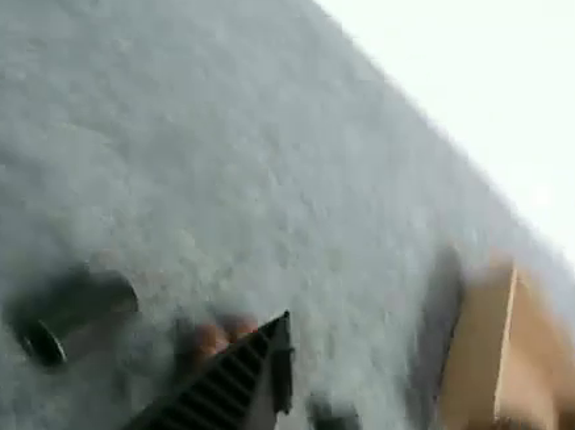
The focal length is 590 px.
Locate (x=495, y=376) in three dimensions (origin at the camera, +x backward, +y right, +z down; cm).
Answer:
(-29.5, 10.6, 8.3)

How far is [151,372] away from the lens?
201 mm

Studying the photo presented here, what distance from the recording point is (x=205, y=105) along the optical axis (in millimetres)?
285

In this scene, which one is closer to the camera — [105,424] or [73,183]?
[105,424]

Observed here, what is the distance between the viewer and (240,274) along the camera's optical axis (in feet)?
0.825

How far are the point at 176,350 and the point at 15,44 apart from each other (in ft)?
0.407

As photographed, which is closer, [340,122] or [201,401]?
[201,401]

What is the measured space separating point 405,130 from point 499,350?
190 mm

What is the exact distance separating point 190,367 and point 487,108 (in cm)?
35.7

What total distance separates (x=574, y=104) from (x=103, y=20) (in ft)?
1.203

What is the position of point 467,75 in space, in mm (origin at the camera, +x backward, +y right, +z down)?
(-456, 138, -107)

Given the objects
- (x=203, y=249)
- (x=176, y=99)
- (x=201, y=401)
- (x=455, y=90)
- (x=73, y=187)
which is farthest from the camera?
(x=455, y=90)

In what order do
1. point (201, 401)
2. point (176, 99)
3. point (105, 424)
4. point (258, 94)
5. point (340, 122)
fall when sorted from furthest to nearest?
1. point (340, 122)
2. point (258, 94)
3. point (176, 99)
4. point (105, 424)
5. point (201, 401)

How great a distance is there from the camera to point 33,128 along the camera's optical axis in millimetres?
212

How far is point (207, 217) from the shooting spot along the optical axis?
25.2 centimetres

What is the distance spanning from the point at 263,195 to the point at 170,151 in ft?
0.171

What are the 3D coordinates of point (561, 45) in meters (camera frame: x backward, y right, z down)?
(-0.430, 0.199, -0.123)

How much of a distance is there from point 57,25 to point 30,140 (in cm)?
5.9

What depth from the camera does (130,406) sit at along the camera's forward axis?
7.49 inches

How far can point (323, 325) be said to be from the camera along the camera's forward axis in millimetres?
275

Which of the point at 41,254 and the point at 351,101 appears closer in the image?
the point at 41,254

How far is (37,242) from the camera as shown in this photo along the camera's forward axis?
19.3cm

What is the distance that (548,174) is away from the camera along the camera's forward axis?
1.706ft
